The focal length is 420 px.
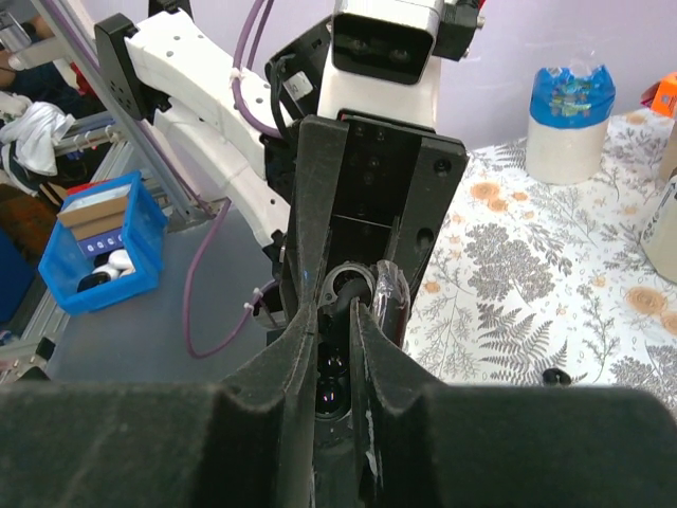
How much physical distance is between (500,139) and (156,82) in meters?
0.64

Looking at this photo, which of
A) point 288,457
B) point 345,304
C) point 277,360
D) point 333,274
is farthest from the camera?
point 333,274

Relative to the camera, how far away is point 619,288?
0.50 metres

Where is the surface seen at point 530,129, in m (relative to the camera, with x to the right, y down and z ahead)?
(0.295, -0.199, 0.636)

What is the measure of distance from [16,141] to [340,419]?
1362 millimetres

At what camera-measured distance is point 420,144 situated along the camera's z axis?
190 millimetres

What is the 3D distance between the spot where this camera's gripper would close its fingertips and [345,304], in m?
0.006

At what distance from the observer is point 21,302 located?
80.67 inches

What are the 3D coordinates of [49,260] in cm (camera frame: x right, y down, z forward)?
(-46.9, 0.4, 66.6)

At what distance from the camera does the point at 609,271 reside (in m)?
0.52

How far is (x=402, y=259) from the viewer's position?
7.48 inches

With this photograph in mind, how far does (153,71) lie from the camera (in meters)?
0.39

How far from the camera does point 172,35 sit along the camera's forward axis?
0.38 m

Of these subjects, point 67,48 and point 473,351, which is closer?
point 473,351

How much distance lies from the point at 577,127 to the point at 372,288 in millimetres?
549

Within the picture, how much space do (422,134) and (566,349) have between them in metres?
0.39

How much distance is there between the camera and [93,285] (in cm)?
70.8

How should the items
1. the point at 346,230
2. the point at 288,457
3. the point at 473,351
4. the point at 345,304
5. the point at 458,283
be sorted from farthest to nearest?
the point at 458,283 → the point at 473,351 → the point at 346,230 → the point at 345,304 → the point at 288,457

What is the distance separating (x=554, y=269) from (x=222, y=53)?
1.544 feet

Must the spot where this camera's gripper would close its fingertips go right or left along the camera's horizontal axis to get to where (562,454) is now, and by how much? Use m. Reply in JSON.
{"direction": "right", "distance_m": 0.018}

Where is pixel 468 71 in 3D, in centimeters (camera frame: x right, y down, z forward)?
(22.2, -32.1, 70.9)

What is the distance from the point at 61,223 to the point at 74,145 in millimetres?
551

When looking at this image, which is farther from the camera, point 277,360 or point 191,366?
point 191,366

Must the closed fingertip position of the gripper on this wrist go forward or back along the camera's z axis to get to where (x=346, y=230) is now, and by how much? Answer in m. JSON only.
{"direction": "forward", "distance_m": 0.070}

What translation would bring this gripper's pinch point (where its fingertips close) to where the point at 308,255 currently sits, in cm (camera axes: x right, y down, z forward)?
(-1.2, -2.1, 3.9)

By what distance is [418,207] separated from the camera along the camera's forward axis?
0.622ft
